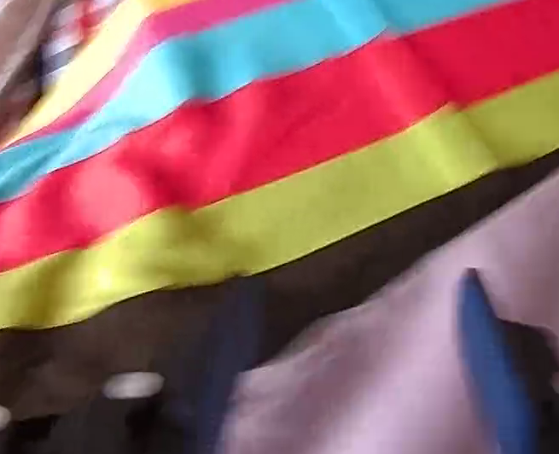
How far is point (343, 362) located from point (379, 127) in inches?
4.85

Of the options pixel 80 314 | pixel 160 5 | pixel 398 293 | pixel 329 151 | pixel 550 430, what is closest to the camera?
pixel 550 430

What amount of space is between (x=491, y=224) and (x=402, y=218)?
39 millimetres

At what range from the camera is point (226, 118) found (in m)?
0.27

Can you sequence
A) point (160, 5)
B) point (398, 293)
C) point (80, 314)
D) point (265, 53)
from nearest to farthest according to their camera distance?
point (398, 293) → point (80, 314) → point (265, 53) → point (160, 5)

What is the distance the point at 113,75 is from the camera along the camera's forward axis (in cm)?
33.6

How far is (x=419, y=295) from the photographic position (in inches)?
7.25

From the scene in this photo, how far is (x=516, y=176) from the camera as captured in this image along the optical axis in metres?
0.21

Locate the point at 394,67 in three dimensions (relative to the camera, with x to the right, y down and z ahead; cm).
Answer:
(6.0, -8.4, 26.5)

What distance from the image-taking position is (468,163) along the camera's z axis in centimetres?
22.4

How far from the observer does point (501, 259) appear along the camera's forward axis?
0.18 meters

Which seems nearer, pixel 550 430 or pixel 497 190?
pixel 550 430

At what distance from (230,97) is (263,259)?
101mm

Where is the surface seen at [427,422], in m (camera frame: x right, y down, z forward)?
(0.044, 0.062, 0.152)

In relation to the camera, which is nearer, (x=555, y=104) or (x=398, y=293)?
(x=398, y=293)

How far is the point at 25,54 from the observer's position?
68.5 centimetres

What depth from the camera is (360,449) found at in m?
0.15

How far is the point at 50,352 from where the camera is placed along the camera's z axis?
0.21m

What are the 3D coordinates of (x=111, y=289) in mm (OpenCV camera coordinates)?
(-73, 28, 221)

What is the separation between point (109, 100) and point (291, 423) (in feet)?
0.80

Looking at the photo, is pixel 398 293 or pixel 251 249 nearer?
pixel 398 293

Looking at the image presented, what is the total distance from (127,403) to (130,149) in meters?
0.21

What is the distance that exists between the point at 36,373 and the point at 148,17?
0.808 ft
